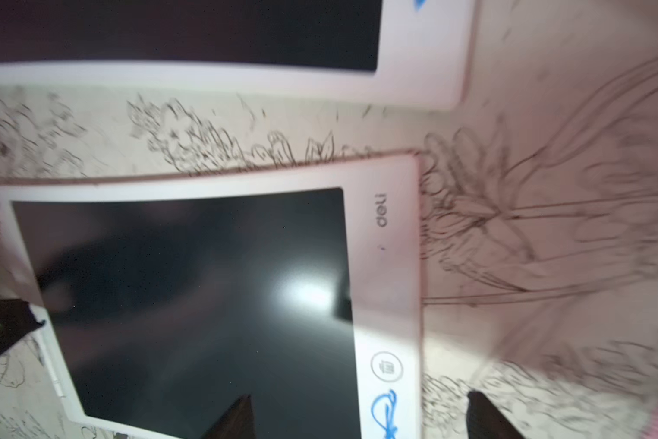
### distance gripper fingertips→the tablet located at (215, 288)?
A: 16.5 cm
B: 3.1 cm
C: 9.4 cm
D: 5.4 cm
C

